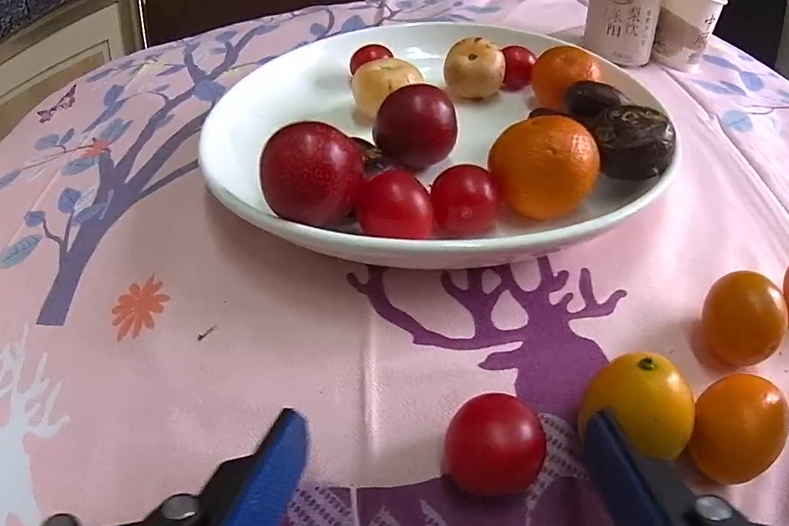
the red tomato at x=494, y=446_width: 2.8 cm
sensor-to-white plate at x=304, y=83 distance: 27.2 cm
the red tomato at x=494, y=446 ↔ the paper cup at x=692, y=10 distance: 40.4 cm
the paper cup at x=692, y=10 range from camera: 30.0 cm
